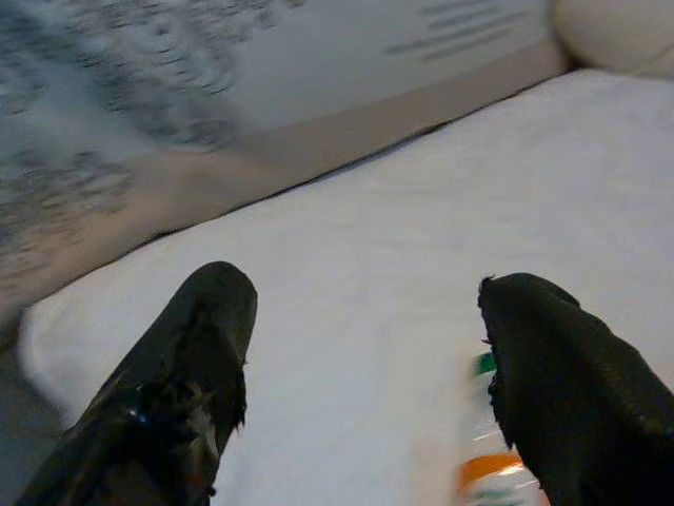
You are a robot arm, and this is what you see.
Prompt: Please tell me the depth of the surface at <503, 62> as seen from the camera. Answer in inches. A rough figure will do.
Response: Its depth is about 31 inches.

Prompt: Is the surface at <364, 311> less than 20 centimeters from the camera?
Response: no

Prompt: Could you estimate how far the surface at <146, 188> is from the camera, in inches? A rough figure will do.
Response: 18 inches from the camera.

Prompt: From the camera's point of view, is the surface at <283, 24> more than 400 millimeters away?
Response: yes

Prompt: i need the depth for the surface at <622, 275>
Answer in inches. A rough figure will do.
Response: Approximately 15 inches.

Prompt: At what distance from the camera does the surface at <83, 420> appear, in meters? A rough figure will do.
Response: The camera is 0.06 meters from the surface at <83, 420>.

